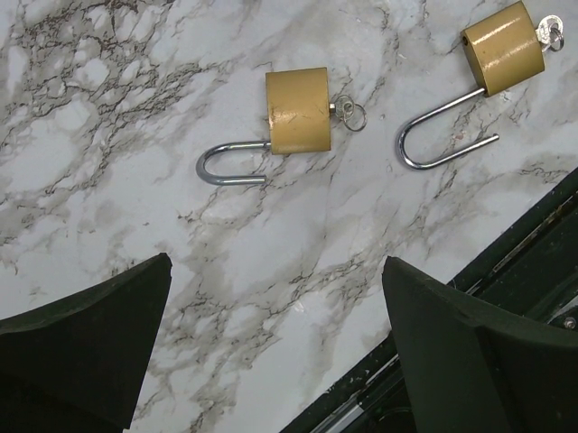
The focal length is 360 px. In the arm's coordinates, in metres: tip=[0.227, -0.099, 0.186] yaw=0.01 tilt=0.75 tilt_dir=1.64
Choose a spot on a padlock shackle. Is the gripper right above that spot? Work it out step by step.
Padlock shackle: pixel (256, 179)
Where the gripper would land: (295, 216)
Error right in the picture: about -0.034 m
Error up in the picture: about 0.033 m
Picture right, in the arm's axes = (cos(yaw), sin(yaw)) = (cos(0.01), sin(0.01)) = (1.000, 0.010)
Picture up, in the arm's axes = (-sin(yaw), cos(yaw)) = (-0.010, 1.000)
Move = error right * picture right + error up * picture up = -0.034 * (1.000, 0.010) + 0.033 * (-0.010, 1.000) = (-0.034, 0.033) m
New position = tip + move = (0.227, -0.099) + (-0.034, 0.033) = (0.193, -0.066) m
Distance to move = sqrt((-0.034)^2 + 0.033^2) = 0.047 m
Lined up (within 0.02 m)? 0.047 >= 0.02, so no
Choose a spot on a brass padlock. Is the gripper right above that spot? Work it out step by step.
Brass padlock: pixel (504, 47)
Where the gripper would land: (295, 216)
Error right in the picture: about 0.162 m
Error up in the picture: about 0.135 m
Picture right, in the arm's axes = (cos(yaw), sin(yaw)) = (cos(0.01), sin(0.01)) = (1.000, 0.010)
Picture up, in the arm's axes = (-sin(yaw), cos(yaw)) = (-0.010, 1.000)
Move = error right * picture right + error up * picture up = 0.162 * (1.000, 0.010) + 0.135 * (-0.010, 1.000) = (0.161, 0.137) m
New position = tip + move = (0.227, -0.099) + (0.161, 0.137) = (0.388, 0.038) m
Distance to move = sqrt(0.161^2 + 0.137^2) = 0.211 m
Lined up (within 0.02 m)? 0.211 >= 0.02, so no
